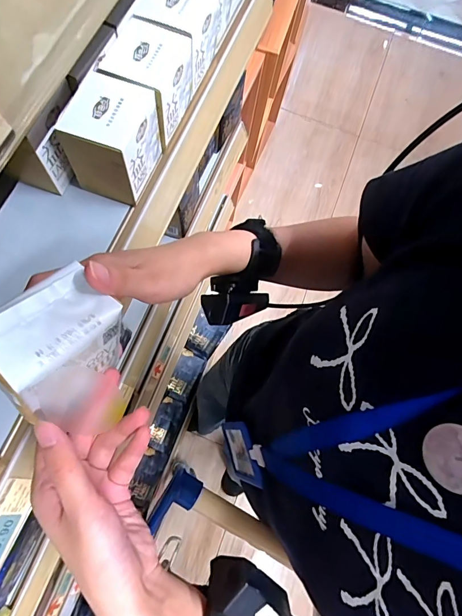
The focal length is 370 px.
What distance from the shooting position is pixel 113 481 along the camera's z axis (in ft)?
0.857

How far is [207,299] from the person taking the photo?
1.128 feet

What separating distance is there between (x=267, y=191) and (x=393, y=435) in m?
1.548

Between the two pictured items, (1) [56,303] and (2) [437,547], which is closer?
(2) [437,547]

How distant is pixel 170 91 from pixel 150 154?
5.8 centimetres

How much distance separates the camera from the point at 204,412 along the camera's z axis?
103.5 cm

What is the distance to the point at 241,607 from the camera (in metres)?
0.232

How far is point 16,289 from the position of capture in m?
0.355

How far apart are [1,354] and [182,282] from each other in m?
0.128

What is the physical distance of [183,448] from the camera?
1315 mm

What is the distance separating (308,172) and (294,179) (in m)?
0.059

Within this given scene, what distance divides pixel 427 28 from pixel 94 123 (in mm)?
2467

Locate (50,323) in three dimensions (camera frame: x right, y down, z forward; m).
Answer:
(-0.102, 0.008, 0.204)

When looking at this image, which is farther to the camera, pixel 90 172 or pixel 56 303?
pixel 90 172

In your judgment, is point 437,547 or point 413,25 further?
point 413,25

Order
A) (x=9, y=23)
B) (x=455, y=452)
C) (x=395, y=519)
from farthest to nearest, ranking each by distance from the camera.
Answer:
1. (x=395, y=519)
2. (x=455, y=452)
3. (x=9, y=23)

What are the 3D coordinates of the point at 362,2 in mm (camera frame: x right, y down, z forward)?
(678, -1593, 2014)

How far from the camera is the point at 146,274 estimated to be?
0.251 m

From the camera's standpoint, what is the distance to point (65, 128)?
0.298 m

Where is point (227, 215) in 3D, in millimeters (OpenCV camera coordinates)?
(-10, -242, 990)

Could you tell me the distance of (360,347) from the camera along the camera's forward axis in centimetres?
22.8

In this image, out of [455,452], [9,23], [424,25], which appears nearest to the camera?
[9,23]
